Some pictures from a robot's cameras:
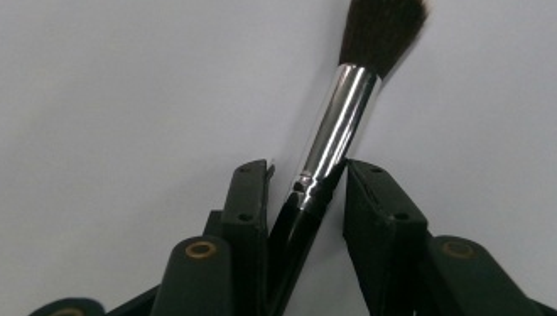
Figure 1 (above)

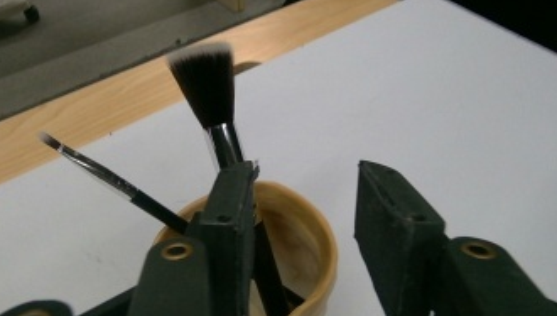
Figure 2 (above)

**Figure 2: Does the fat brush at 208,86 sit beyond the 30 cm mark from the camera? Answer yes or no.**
No

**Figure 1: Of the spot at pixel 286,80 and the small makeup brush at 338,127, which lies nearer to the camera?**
The small makeup brush at 338,127 is closest.

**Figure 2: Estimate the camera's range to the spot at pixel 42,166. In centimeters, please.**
It's roughly 26.4 cm from the lens.

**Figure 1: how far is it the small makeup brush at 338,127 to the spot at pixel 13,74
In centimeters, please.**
I get 10.7 cm.

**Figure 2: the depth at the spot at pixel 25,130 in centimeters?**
Close to 31.4 cm.

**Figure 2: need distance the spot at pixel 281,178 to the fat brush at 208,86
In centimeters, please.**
Around 14.5 cm, point to point.

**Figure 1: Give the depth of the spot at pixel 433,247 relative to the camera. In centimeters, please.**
Looks like 6.8 cm.

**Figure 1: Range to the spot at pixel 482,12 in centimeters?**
12.5 cm from the camera.

